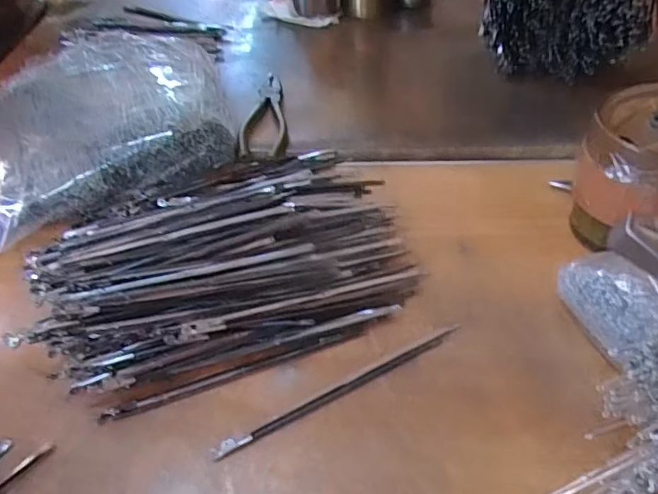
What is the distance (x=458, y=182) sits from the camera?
0.489m

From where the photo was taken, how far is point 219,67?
62.8cm

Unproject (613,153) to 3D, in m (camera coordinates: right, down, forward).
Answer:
(0.193, -0.063, 0.346)

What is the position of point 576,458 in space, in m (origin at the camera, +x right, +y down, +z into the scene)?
(0.145, 0.123, 0.297)

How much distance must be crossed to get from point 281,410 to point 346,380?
0.157ft

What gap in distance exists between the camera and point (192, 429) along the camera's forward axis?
33.1cm

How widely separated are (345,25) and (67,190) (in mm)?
470

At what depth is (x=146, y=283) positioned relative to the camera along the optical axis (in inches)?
13.77

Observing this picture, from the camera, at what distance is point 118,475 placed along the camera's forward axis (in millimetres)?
315

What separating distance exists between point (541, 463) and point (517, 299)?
123 mm

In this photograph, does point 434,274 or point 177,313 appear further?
point 434,274

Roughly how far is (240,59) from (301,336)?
43.4cm

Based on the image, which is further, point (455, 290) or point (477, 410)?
point (455, 290)

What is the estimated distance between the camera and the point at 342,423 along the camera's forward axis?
12.84 inches

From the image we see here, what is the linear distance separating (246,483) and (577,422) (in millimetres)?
204

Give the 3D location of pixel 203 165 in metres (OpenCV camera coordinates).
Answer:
(-0.122, -0.080, 0.496)

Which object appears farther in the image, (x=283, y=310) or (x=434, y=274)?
(x=434, y=274)

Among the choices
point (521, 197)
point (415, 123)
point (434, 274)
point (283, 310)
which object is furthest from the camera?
point (415, 123)

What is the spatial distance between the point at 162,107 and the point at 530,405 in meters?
0.398

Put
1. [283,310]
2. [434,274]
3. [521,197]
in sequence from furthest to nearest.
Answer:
[521,197], [434,274], [283,310]

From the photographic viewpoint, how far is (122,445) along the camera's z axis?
1.081 ft

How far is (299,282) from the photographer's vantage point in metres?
0.371

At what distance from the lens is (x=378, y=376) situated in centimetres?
34.7
